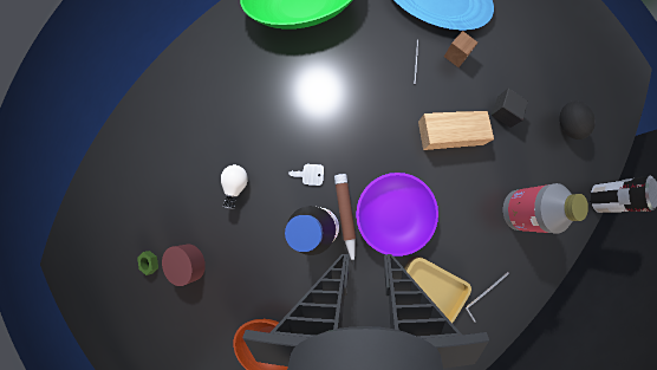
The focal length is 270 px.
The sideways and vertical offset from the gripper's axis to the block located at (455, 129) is 4 in to the right and 2 in up.
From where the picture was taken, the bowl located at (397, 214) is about 13 in away.
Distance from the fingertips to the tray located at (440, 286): 8 in.
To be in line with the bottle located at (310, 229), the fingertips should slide 2 in to the left.
